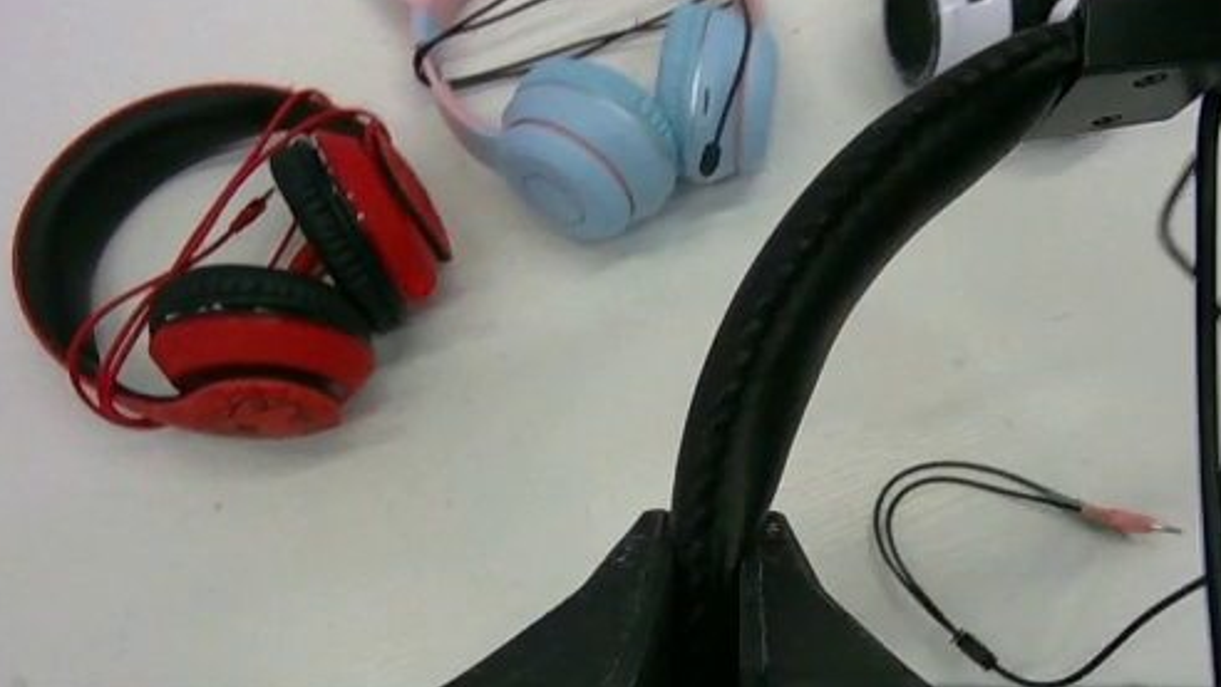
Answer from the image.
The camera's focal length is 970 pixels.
Pushing it away from the image centre, which direction does the padded headband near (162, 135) go: left or right?
Options: right | left
-> left
If the robot pushed the padded headband sideways toward the ear cup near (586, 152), would it push to the left or right, as seen by the camera?
Options: left | right
-> right
